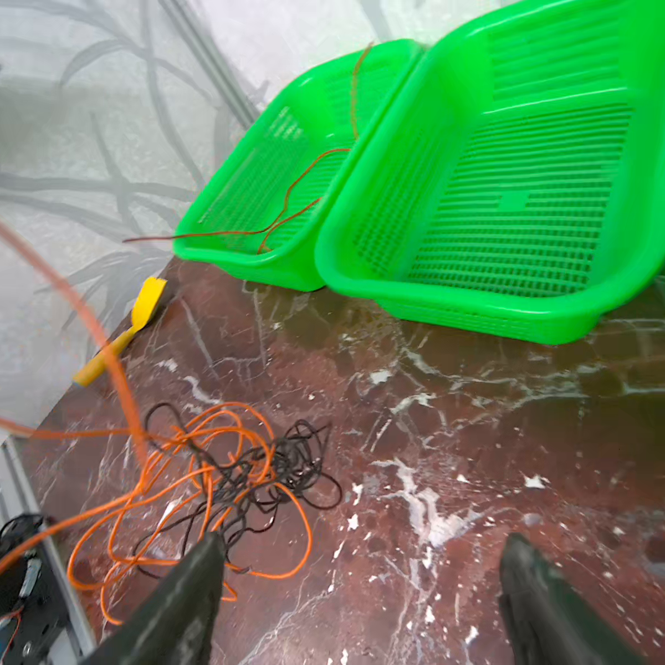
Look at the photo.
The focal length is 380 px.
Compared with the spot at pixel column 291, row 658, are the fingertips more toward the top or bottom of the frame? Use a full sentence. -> The fingertips are nearer the top of the frame than the spot at pixel column 291, row 658.
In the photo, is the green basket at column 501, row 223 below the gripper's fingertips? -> No.
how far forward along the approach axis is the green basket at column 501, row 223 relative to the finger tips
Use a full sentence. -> The approach depth from the fingertips to the green basket at column 501, row 223 is about 0.334 m.
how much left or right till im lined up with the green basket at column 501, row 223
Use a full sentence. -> The side offset from the fingertips to the green basket at column 501, row 223 works out to 0.155 m right.
